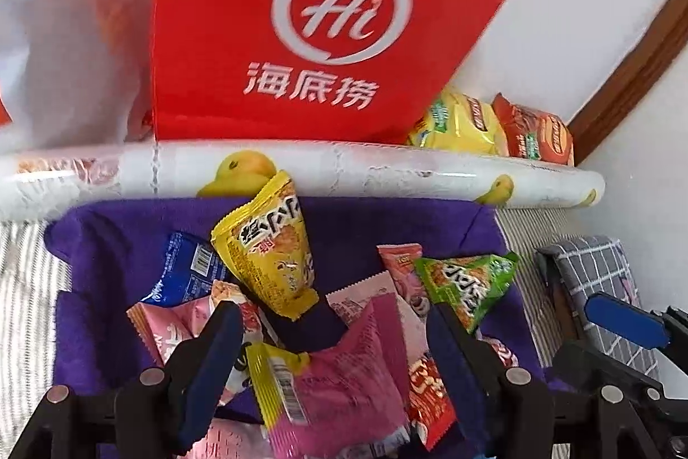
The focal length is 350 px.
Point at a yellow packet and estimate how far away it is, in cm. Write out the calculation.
Location: (265, 244)
Edges: (243, 205), (311, 283)
Size in the image = sqrt((311 - 243)^2 + (283 - 205)^2) = 103 px
Actual size ≈ 6.3 cm
Depth = focal length * actual size / size in the image = 350 * 6.3 / 103 = 21.4 cm
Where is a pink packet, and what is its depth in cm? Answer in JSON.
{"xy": [341, 385], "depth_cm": 15.9}
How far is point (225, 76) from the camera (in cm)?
21.0
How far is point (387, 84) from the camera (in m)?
0.243
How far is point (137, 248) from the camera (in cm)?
20.2
